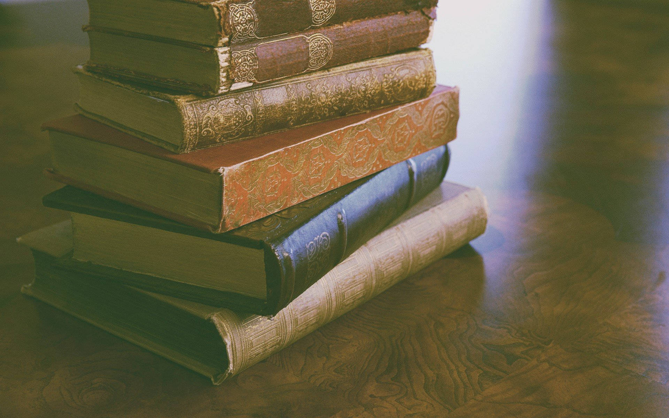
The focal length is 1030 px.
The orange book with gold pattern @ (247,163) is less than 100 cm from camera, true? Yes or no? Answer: yes
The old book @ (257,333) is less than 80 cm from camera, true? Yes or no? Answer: yes
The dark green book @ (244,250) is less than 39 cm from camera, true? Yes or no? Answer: no
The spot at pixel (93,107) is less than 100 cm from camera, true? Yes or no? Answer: yes
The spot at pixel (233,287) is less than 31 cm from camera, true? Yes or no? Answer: no
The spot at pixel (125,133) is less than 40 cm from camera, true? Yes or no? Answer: no
